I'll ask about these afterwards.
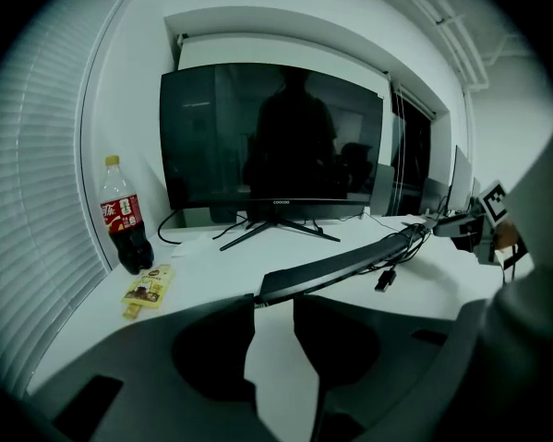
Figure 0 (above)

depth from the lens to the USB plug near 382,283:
21.7 centimeters
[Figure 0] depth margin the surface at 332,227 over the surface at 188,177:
18.4 centimeters
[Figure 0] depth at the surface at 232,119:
28.0 centimeters
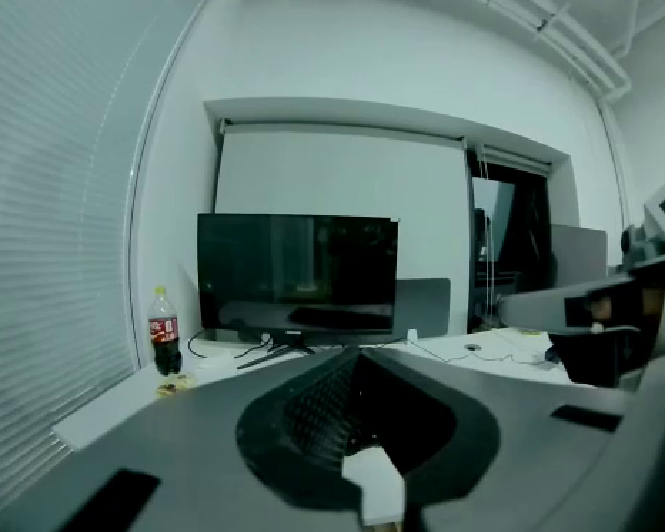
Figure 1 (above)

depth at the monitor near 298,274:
64.9 centimeters
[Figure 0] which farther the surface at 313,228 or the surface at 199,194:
The surface at 313,228
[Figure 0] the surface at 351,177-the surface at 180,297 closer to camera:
The surface at 180,297
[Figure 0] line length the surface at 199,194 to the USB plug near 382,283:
46.7 centimeters
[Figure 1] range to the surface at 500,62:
78.3 centimeters
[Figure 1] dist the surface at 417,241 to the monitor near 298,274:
62.8 centimeters
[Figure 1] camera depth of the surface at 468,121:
81.7 centimeters
